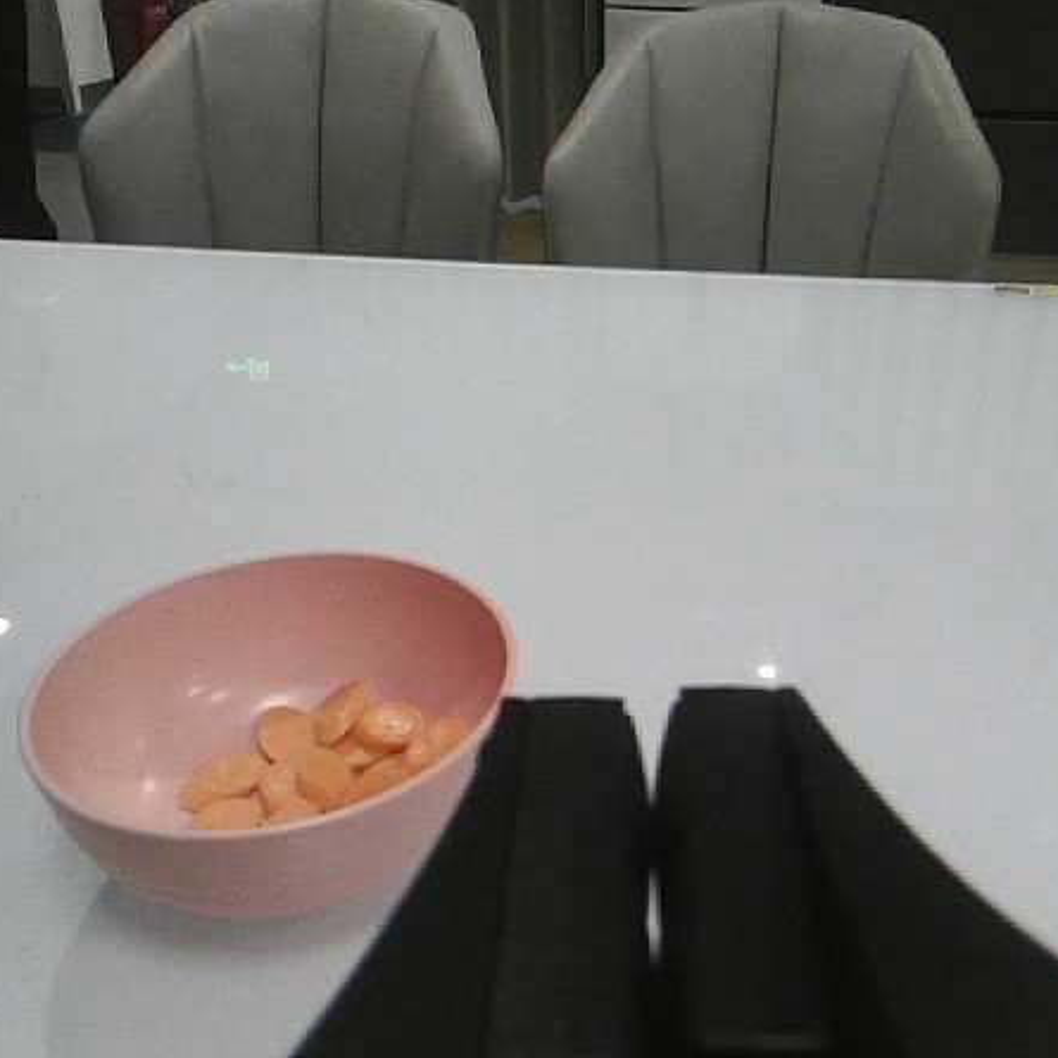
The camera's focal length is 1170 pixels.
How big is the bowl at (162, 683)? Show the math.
True size ≈ 12.5 cm
Edges: (53, 809), (515, 655)
Apparent size = √((515 − 53)² + (809 − 655)²) = 487 px
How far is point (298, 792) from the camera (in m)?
0.355
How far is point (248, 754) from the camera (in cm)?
37.1
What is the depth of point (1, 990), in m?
0.306
